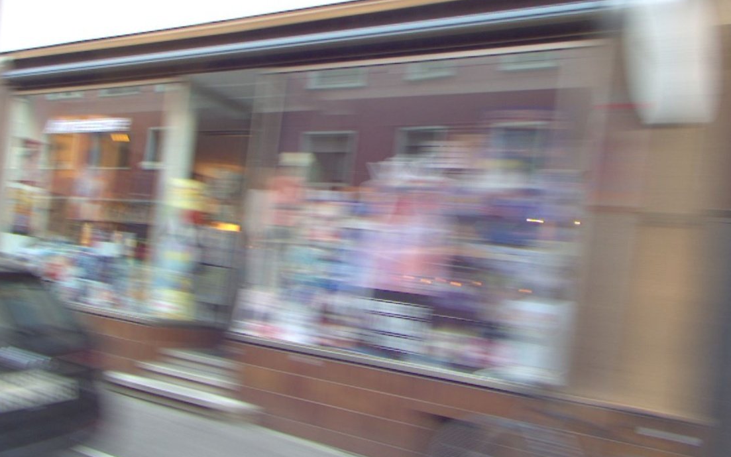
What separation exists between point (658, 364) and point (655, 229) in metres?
0.91

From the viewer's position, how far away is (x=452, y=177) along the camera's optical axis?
6128mm

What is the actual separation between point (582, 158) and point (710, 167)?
0.82 m

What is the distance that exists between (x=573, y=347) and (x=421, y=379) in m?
1.21

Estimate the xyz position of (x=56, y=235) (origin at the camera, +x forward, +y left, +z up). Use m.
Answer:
(8.77, 4.22, -0.10)

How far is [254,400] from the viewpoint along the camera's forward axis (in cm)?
603

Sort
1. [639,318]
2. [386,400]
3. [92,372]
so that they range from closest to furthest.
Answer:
[92,372] → [639,318] → [386,400]

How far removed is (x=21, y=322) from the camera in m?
3.57

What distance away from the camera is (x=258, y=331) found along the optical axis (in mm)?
6228

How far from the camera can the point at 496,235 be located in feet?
19.3

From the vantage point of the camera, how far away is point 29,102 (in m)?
8.79

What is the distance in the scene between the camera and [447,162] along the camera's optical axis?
6249 millimetres

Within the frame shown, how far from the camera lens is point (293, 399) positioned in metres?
5.84

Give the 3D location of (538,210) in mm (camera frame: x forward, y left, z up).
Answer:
(5779, -1481, 138)

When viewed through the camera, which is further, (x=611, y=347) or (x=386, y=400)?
(x=386, y=400)

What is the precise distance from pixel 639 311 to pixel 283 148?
4.54 meters

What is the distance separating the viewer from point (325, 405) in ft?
18.5

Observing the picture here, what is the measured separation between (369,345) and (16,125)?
6001 millimetres

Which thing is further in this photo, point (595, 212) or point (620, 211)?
point (595, 212)

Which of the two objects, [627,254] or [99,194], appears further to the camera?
[99,194]

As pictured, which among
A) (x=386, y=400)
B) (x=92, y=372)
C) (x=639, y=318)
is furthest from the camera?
(x=386, y=400)

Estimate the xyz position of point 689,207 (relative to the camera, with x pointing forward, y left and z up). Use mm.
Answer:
(4674, -2220, 121)

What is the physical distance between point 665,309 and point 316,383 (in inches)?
113
